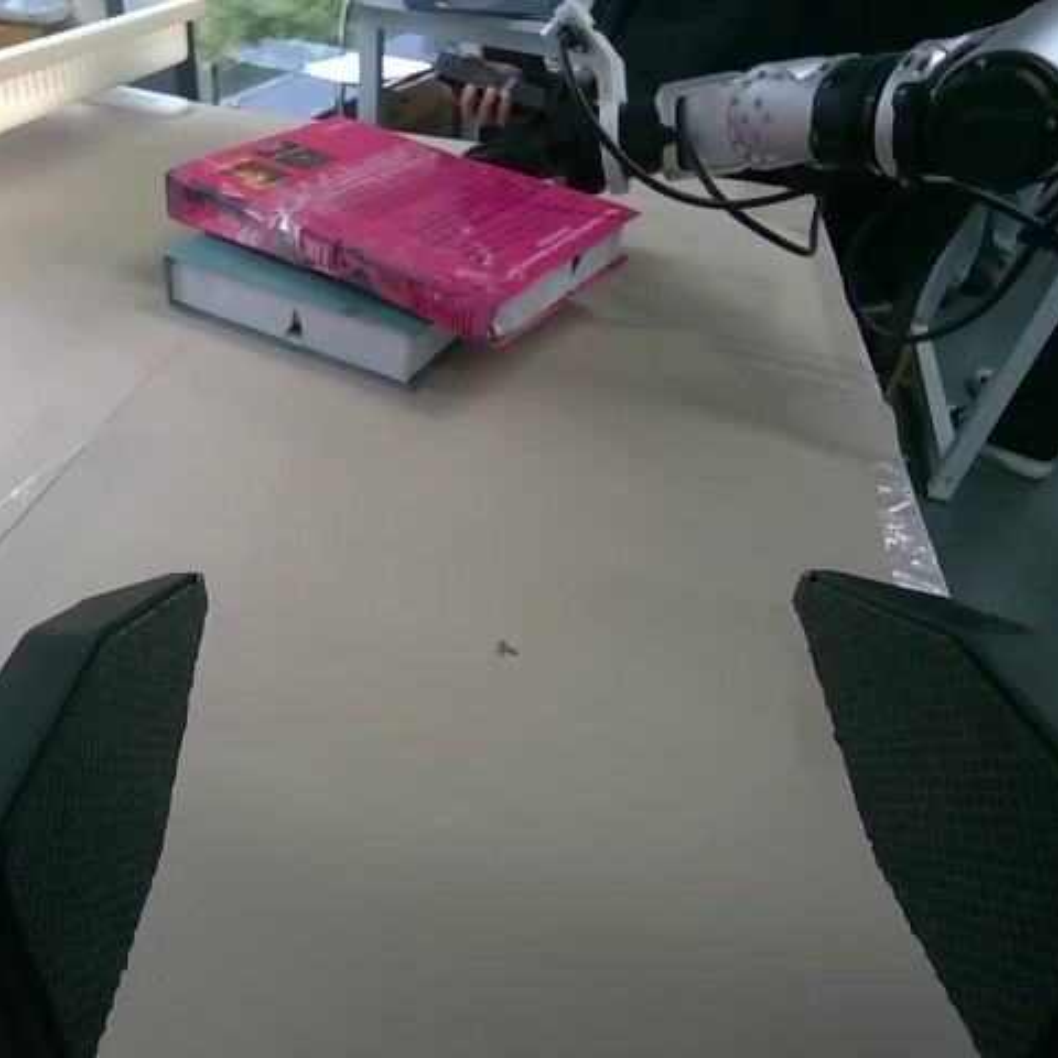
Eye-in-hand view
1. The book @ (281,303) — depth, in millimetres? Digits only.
439
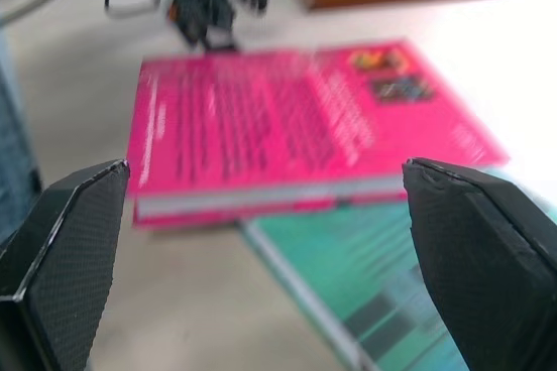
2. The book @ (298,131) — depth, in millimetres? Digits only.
297
